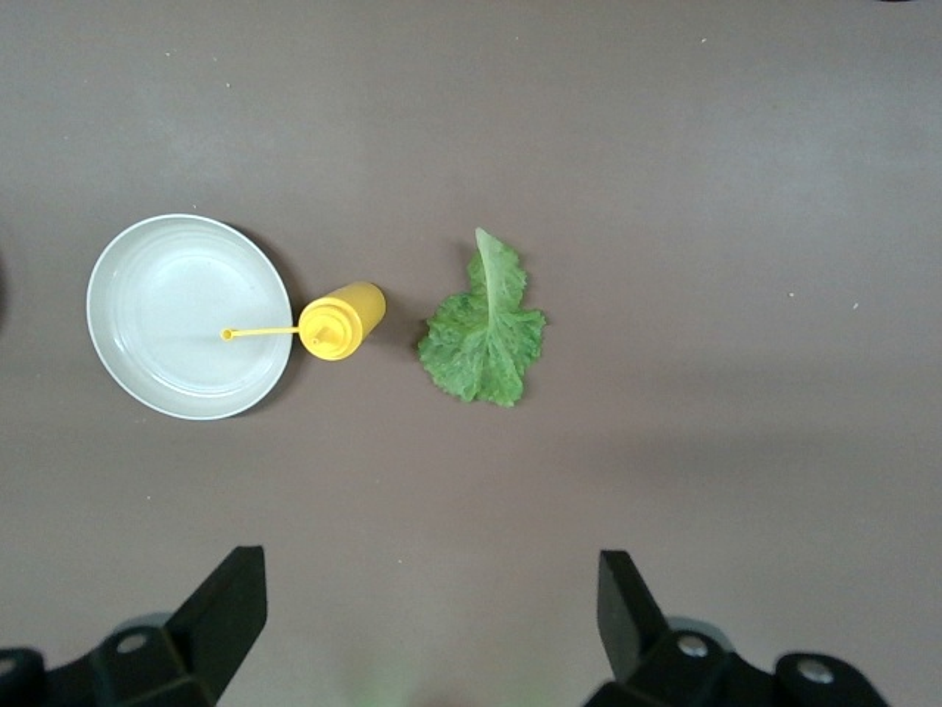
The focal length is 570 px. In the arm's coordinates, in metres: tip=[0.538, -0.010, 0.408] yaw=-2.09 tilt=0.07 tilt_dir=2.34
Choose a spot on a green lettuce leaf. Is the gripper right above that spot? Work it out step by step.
Green lettuce leaf: pixel (479, 346)
Spot straight below the gripper: (467, 342)
Error right in the image ≈ 0.012 m
Error up in the image ≈ -0.005 m
Image right, in the arm's axes = (cos(yaw), sin(yaw)) = (cos(-2.09), sin(-2.09)) = (-0.496, -0.868)
Image up, in the arm's axes = (-sin(yaw), cos(yaw)) = (0.868, -0.496)
Move = error right × image right + error up × image up = 0.012 × (-0.496, -0.868) + (-0.005) × (0.868, -0.496) = (-0.010, -0.008) m
New position = tip + move = (0.538, -0.010) + (-0.010, -0.008) = (0.528, -0.018) m
Distance to move = √((-0.010)² + (-0.008)²) = 0.013 m
Lined up (within 0.02 m)? 0.013 < 0.02, so yes
